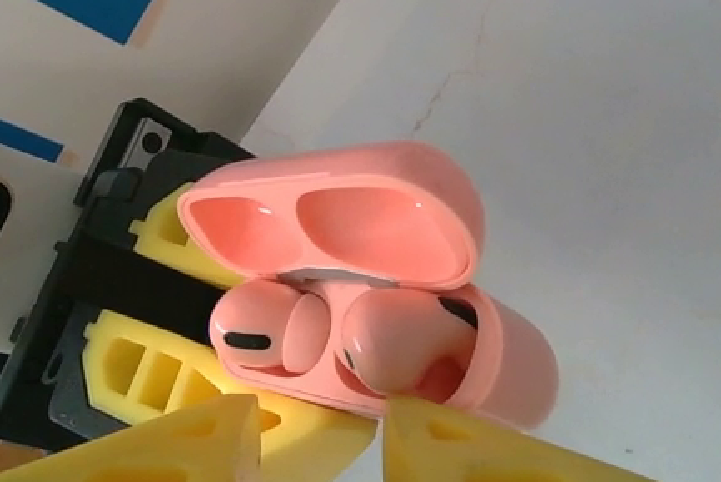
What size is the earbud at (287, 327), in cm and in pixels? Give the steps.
Actual size ≈ 2.0 cm
Endpoints: (212, 318), (328, 332)
Size in pixels = √((328 − 212)² + (332 − 318)²) = 117 px
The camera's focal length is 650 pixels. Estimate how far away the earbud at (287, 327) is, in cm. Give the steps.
Distance = focal length × actual size / size in pixels = 650 × 2.0 / 117 = 11.1 cm
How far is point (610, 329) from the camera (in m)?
0.310
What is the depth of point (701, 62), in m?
0.322
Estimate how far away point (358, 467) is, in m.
0.397
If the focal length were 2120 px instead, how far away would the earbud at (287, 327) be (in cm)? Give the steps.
Distance = focal length × actual size / size in pixels = 2120 × 2.0 / 117 = 36.2 cm
